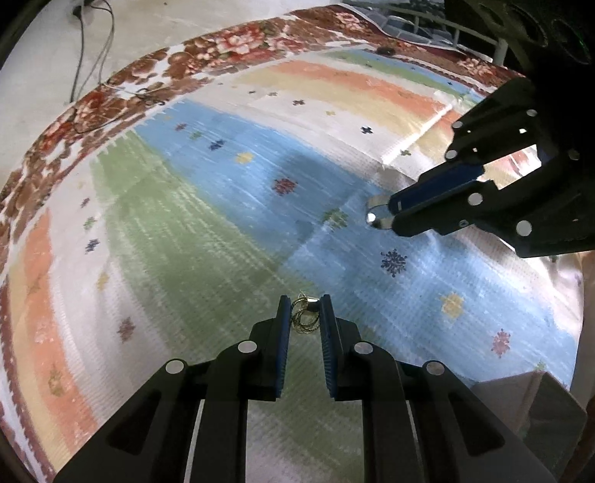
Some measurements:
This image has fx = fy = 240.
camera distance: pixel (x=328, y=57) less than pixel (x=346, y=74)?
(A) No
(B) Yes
(A)
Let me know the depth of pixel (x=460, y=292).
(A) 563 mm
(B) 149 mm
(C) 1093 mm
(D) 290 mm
(B)
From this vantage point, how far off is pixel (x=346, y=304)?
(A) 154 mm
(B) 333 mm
(A)
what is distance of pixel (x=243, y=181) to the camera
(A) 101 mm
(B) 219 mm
(B)
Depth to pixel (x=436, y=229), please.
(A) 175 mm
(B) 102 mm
(B)
